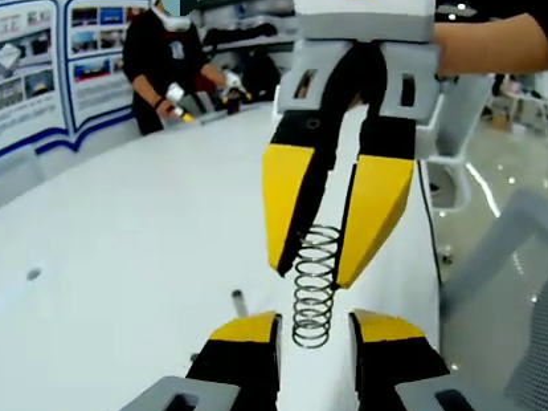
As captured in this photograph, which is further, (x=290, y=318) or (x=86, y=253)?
(x=86, y=253)

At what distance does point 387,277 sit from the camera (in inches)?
13.08

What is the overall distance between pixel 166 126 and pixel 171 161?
0.634 m

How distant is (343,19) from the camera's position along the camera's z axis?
0.119 meters

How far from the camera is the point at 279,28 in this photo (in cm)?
211.8

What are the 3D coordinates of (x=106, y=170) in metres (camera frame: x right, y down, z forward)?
(-0.568, -0.104, 0.820)

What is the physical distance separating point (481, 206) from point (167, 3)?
2.365m

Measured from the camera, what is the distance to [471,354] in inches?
7.87

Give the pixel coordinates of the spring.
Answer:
[315, 284]

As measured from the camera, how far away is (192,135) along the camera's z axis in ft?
3.634

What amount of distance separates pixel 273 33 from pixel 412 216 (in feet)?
7.168

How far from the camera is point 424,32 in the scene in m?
0.109

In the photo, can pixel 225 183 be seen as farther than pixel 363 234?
Yes

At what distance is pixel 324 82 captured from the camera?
4.84 inches

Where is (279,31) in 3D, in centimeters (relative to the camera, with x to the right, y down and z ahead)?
(1.4, -150.4, 210.5)

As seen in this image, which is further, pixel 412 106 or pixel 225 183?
pixel 225 183

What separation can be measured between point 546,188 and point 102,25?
4.242m

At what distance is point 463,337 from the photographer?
22.4 cm
